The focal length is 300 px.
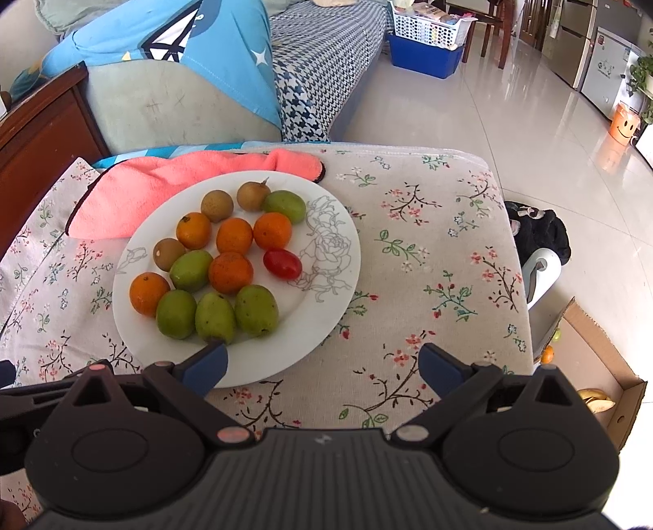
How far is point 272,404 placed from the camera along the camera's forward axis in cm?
17.3

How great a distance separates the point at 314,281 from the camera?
0.700 feet

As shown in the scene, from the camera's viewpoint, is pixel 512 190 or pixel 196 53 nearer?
pixel 196 53

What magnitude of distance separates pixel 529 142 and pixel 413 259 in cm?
118.6

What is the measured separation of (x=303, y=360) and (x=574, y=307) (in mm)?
610

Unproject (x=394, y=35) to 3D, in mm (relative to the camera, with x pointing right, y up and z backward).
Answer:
(387, 1281, -1222)

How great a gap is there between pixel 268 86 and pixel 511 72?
2.294m

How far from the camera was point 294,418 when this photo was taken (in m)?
0.168

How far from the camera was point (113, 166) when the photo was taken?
0.952ft

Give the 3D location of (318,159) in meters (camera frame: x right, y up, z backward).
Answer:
(-0.004, 0.118, -0.297)

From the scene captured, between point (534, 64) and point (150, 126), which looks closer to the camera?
point (150, 126)

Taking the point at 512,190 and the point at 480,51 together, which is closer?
the point at 512,190

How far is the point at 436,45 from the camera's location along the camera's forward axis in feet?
3.716

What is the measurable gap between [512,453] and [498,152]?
3.671ft

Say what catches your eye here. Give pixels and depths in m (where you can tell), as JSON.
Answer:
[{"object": "folded coral-pink fleece cloth", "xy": [163, 188], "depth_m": 0.273}, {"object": "brown cardboard box", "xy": [588, 367]}, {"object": "flower-printed beige tablecloth", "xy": [429, 261], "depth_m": 0.233}, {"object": "grey line-drawn rose", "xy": [327, 249], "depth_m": 0.227}]

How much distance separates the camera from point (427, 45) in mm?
1157

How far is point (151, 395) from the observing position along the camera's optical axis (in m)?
0.074

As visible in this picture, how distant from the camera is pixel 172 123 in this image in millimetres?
355
